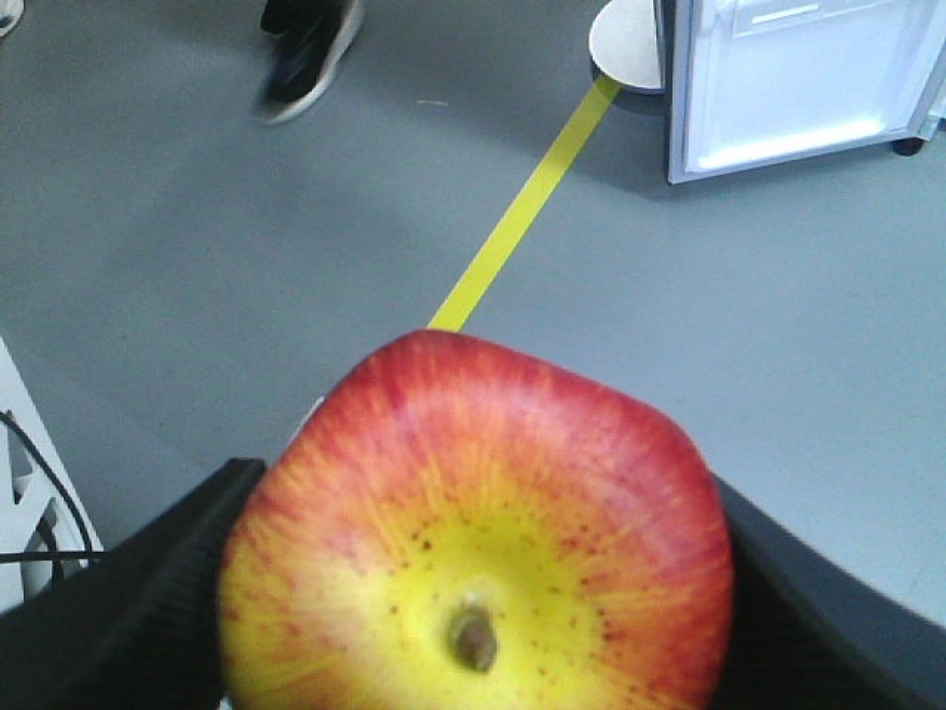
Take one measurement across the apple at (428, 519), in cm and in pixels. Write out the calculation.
Real span ≈ 6.3 cm
Endpoints: (238, 519), (723, 519)
Apparent span = 723 − 238 = 485 px
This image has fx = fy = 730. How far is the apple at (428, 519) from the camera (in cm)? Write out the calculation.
Depth = focal length × real span / apparent span = 730 × 6.3 / 485 = 9.5 cm
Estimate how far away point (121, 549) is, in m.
0.09
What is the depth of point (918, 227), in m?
1.14
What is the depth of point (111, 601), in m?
0.08
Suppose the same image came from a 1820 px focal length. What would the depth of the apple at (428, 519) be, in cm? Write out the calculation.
Depth = focal length × real span / apparent span = 1820 × 6.3 / 485 = 23.6 cm
